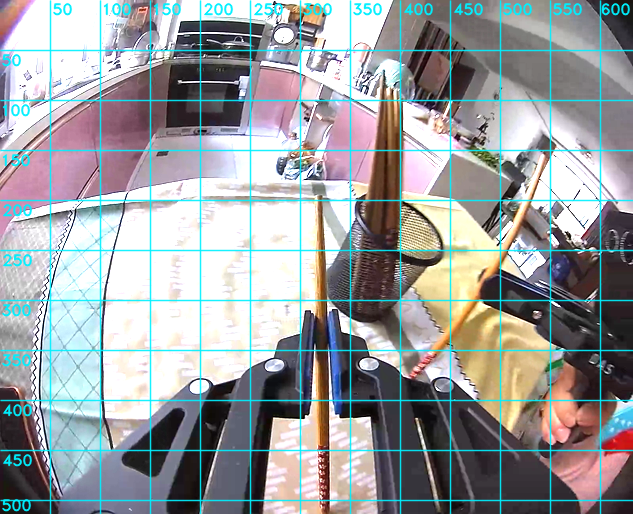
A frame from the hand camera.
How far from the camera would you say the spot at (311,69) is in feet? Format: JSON {"result_ft": 5.4}
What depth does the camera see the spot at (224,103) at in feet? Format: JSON {"result_ft": 6.0}
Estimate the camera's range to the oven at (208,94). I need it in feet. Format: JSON {"result_ft": 5.5}
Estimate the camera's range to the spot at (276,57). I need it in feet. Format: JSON {"result_ft": 5.7}
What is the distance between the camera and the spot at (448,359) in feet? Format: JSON {"result_ft": 0.7}
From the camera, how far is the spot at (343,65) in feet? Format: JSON {"result_ft": 4.8}
